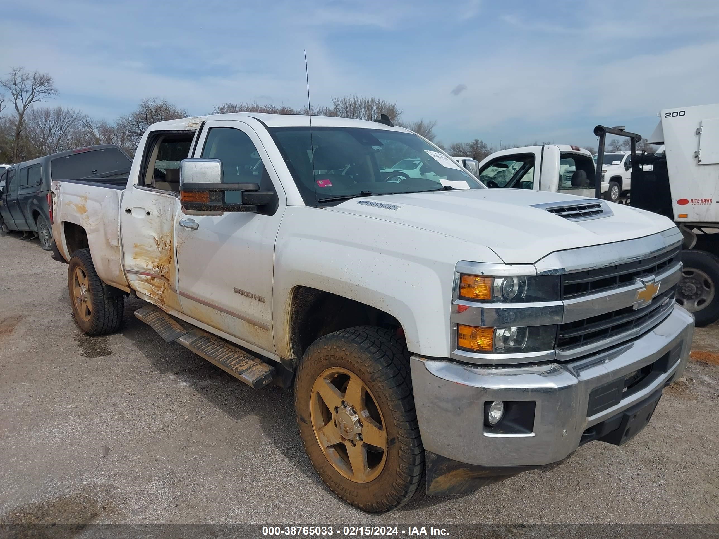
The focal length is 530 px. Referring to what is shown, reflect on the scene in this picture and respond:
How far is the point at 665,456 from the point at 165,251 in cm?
360

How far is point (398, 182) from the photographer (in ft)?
11.1

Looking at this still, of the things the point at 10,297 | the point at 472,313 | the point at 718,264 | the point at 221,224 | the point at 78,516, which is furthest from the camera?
the point at 10,297

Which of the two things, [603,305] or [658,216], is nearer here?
[603,305]

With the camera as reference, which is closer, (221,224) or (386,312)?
(386,312)

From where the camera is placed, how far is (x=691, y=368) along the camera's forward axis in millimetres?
4473

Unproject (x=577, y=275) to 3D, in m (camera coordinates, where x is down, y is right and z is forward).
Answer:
(0.02, 0.89, 2.16)

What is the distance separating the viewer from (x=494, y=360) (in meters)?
2.09

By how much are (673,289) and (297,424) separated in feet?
7.52

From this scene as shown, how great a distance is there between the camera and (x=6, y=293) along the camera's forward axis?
754 centimetres

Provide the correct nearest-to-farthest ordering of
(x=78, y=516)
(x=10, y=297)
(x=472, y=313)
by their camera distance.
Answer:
(x=472, y=313) < (x=78, y=516) < (x=10, y=297)

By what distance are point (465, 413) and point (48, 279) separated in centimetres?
844

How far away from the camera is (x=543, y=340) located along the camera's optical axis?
2.12 m

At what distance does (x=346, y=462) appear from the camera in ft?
9.15

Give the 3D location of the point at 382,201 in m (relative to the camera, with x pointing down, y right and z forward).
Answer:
(-0.37, 0.13, 2.87)

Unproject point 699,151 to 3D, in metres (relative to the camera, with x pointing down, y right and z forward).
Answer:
(-1.20, 3.44, 5.34)

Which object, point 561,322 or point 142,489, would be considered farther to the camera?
point 142,489

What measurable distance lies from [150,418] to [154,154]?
7.27ft

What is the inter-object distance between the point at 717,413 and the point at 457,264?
2.83 metres

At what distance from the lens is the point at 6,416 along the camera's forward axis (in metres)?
3.77

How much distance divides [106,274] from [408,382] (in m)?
3.59

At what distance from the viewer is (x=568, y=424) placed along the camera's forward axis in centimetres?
208

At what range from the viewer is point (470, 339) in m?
2.11
